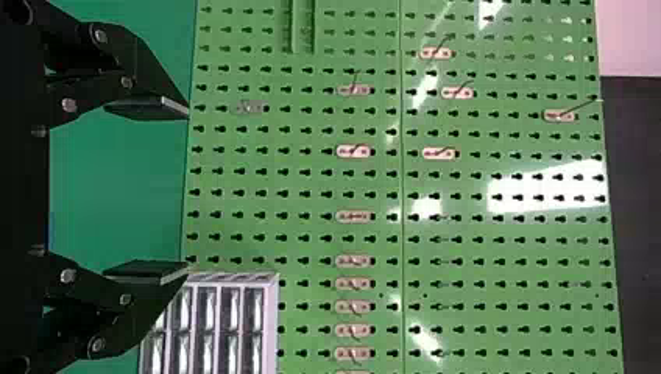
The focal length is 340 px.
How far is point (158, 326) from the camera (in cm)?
57.2
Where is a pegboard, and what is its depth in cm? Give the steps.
Pixel: (395, 139)
Endpoints: (186, 187), (607, 187)
Size in the image = 607 − 186 = 421 px
Real size ≈ 98.4 cm
Depth = focal length × real size / size in the image = 340 × 98.4 / 421 = 79.5 cm
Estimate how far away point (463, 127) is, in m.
0.798
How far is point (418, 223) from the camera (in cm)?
76.7
